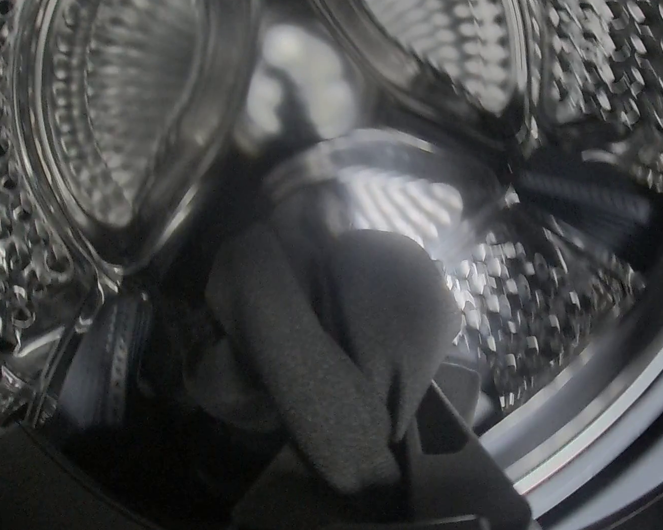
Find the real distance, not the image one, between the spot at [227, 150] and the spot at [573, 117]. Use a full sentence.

From the spot at [227, 150] to the spot at [573, 117] it is 316 millimetres.

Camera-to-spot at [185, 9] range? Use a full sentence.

The distance from the camera to the spot at [185, 9] comes out to 108 millimetres.

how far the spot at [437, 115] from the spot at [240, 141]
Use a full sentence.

From the spot at [437, 115] to the spot at [240, 141] it is 155 millimetres.

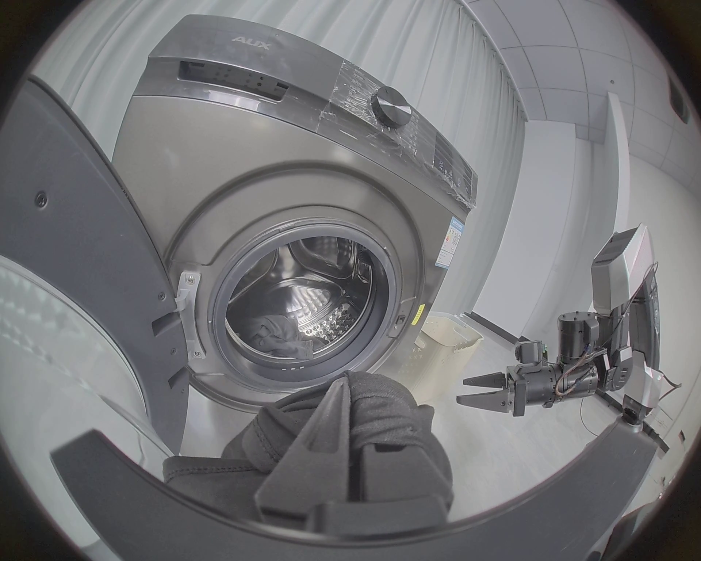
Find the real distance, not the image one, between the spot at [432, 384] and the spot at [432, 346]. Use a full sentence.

From the spot at [432, 384] to the spot at [432, 346] it is 222 millimetres.

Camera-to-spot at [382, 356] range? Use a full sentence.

The distance from the camera to the spot at [382, 356] comes out to 436 millimetres.

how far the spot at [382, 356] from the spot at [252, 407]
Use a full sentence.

From the spot at [382, 356] to the spot at [252, 407] it is 305 millimetres.

